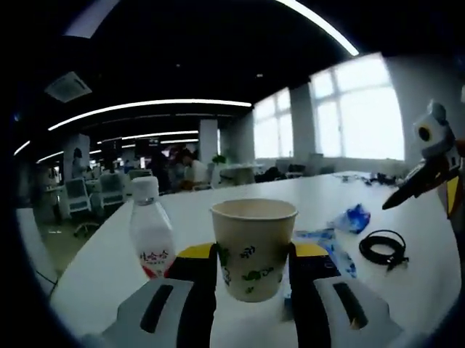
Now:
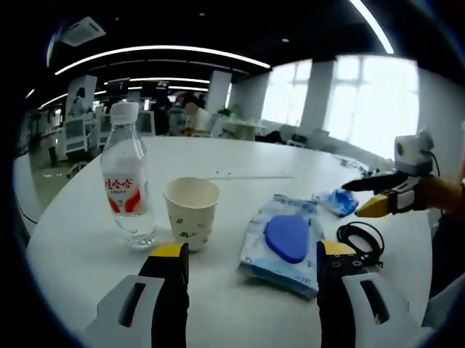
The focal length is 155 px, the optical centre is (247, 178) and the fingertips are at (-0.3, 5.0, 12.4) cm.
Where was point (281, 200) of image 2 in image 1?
[302, 235]
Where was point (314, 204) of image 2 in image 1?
[331, 230]
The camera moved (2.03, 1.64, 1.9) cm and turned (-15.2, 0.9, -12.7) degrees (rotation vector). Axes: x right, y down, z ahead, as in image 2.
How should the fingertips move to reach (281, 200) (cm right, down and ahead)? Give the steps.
Same point in image 1: (302, 235)
Lens distortion: small
With the camera's turn undone = (302, 235) rotated by (15.2, -0.9, 12.7) degrees = (287, 201)
Parallax in x = 287 - 281 = 6 px, too small to triangulate
Estimated depth ≈ 32.1 cm
Right of the camera = (x - centre x) × depth / focal length = (281 - 247) × 32.1 / 155 = 7.0 cm
Down from the camera = (y - centre y) × depth / focal length = (200 - 178) × 32.1 / 155 = 4.6 cm
Offset = (right, down, depth) - fingertips = (7.0, 4.6, 32.1) - (-0.3, 5.0, 12.4) = (7.3, -0.4, 19.7) cm
Between the fingers? no
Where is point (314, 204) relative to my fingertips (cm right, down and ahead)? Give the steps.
Same point in image 1: (331, 230)
Lens distortion: too large to triangulate
Estimated depth ≈ 30.9 cm
Right of the camera ≈ 14.3 cm
Down from the camera ≈ 5.7 cm
Offset = (right, down, depth) - fingertips = (14.3, 5.7, 30.9) - (-0.3, 5.0, 12.4) = (14.6, 0.7, 18.5) cm
Between the fingers? no
